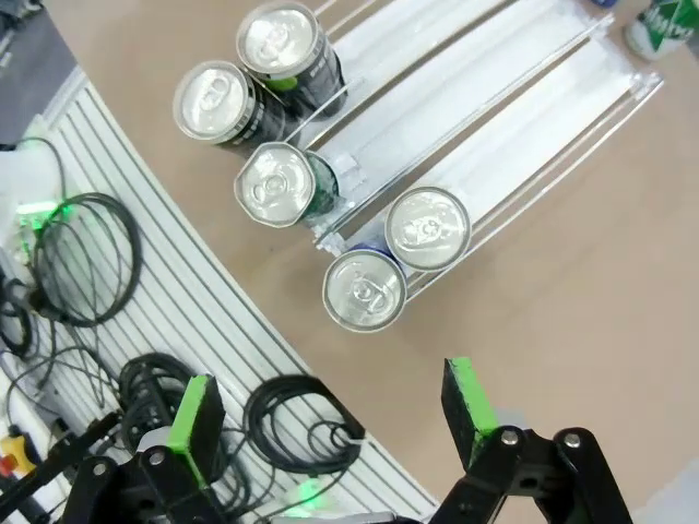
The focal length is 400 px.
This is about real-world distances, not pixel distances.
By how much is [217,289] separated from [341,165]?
313 mm

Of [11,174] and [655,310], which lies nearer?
[655,310]

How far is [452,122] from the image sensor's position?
340 mm

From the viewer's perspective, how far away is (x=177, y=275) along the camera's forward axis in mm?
558

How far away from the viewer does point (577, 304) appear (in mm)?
358

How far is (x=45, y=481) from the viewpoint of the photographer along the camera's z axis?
36.9 centimetres

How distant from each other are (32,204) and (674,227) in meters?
0.903

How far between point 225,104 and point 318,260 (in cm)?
19.0

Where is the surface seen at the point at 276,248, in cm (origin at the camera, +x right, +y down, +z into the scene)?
(-7.2, -2.2, 38.6)

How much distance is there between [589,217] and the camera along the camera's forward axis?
1.127ft

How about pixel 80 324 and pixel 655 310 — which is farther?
pixel 80 324

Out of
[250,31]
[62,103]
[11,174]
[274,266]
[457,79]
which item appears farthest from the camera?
[62,103]

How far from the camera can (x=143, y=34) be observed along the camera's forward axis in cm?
36.7

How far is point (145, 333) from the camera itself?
581 millimetres

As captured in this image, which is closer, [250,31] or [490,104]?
[250,31]

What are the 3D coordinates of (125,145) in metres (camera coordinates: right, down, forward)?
(-0.356, -0.199, 0.539)

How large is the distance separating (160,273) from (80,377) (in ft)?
0.967

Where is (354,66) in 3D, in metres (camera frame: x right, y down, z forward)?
(0.004, -0.194, 0.341)

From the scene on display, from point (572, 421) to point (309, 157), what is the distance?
391 mm

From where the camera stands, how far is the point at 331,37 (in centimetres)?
34.5

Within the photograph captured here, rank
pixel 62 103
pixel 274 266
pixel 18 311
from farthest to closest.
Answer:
pixel 18 311, pixel 62 103, pixel 274 266

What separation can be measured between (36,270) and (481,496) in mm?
765

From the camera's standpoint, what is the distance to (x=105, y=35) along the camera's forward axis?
0.373m
